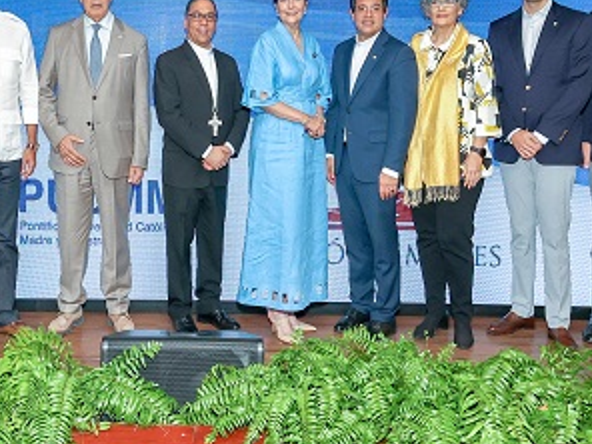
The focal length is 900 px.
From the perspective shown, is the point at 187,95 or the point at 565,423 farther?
the point at 187,95

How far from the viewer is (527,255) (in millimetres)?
4702

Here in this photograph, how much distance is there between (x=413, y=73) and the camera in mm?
4287

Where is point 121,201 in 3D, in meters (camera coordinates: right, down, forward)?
(-0.87, -0.10, 4.43)

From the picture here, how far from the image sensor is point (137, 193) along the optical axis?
16.3 ft

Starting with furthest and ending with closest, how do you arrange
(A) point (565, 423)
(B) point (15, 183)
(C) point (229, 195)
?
1. (C) point (229, 195)
2. (B) point (15, 183)
3. (A) point (565, 423)

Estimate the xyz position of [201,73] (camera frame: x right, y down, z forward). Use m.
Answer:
(-0.46, -0.72, 4.30)

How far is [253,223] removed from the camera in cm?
444

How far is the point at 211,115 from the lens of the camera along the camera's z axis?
14.2 ft

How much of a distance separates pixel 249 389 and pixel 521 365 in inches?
24.2

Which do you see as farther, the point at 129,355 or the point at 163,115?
the point at 163,115

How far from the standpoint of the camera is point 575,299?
528 centimetres

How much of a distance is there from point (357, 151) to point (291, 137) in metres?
0.33

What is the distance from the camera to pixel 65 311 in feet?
14.8

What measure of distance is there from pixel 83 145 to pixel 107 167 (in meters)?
0.16

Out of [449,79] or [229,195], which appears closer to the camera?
[449,79]

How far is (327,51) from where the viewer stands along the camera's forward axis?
498 cm

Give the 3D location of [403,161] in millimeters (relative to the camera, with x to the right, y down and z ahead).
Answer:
(497, -296, 4368)

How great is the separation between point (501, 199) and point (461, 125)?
101 cm

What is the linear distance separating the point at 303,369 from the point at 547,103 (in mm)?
2784

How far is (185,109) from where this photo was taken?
14.1 ft

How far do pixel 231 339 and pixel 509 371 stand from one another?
1.98ft

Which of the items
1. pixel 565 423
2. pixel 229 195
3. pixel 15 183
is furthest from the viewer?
pixel 229 195
